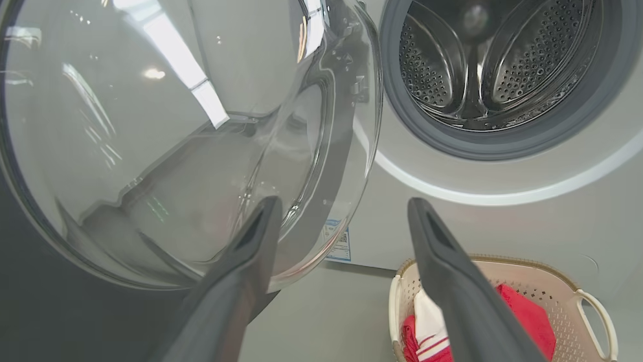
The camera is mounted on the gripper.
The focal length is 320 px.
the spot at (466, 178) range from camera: 18.8 inches
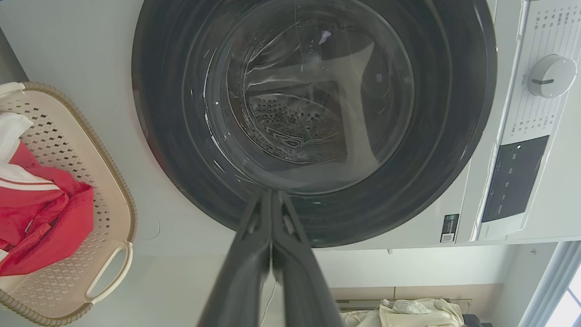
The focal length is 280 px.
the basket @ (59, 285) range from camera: 13.8 inches
